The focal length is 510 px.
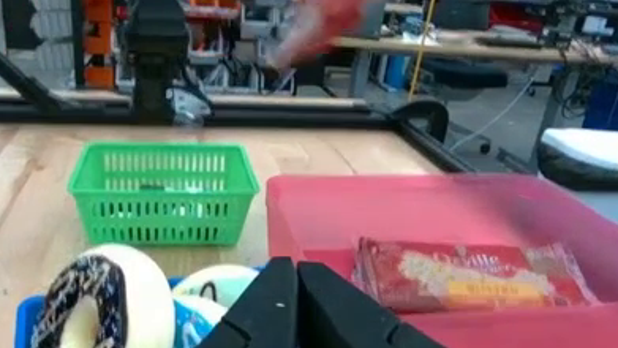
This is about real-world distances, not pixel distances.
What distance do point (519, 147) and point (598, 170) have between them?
1734mm

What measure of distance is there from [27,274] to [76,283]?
0.179m

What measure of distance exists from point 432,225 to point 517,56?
2.331m

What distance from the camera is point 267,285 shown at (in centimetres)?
8.7

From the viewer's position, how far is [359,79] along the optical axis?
2.827 metres

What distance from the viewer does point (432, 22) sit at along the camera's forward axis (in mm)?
2806

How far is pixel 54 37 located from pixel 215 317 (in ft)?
10.117

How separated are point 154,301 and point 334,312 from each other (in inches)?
5.88

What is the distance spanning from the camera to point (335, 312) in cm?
7.7

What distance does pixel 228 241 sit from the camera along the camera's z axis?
0.437 m

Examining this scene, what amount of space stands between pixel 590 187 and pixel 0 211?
5.796ft

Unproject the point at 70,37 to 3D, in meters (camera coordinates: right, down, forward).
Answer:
(-1.370, -0.787, 2.796)

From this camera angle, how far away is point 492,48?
2.604 m

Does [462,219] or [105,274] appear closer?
[105,274]

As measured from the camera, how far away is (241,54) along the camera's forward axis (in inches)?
105.39

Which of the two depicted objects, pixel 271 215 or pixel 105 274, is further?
pixel 271 215

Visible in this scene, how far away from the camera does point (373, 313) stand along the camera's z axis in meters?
0.076

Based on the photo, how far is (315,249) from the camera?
1.479ft

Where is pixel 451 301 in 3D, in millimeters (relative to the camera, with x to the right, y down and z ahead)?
(87, 80, 330)

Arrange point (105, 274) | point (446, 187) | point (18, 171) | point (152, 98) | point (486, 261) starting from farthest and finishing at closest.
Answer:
point (152, 98), point (18, 171), point (446, 187), point (486, 261), point (105, 274)

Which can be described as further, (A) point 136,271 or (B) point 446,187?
(B) point 446,187

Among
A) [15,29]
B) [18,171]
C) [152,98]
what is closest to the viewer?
[18,171]

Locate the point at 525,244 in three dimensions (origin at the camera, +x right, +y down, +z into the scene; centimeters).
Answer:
(19.4, 6.4, 48.8)
